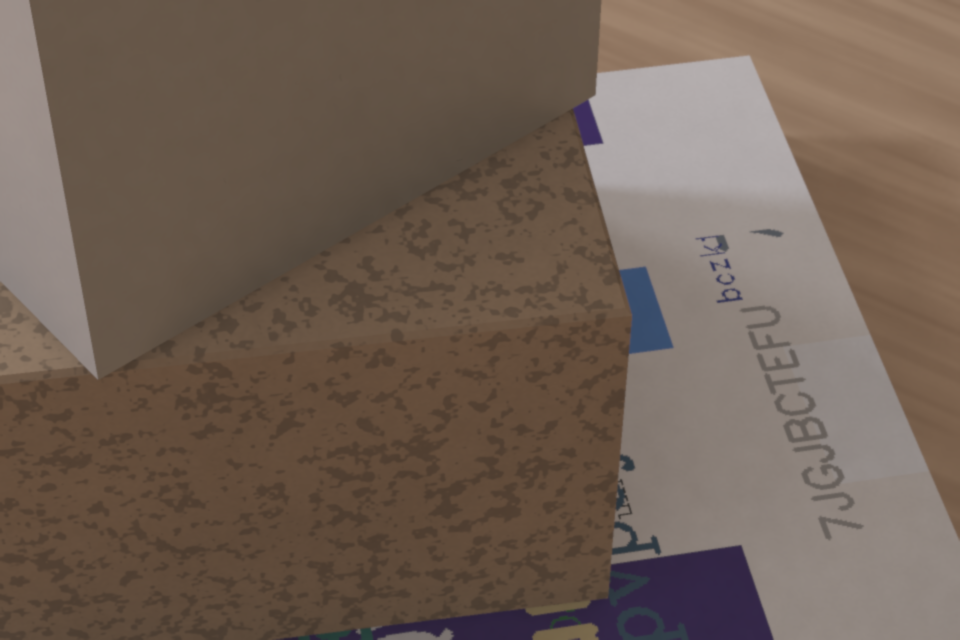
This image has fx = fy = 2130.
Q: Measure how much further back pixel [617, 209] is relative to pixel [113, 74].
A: about 146 millimeters
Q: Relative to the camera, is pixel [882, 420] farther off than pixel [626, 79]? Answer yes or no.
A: no
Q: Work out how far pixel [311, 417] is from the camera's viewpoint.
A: about 285 millimeters
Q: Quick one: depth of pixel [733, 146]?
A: about 399 millimeters
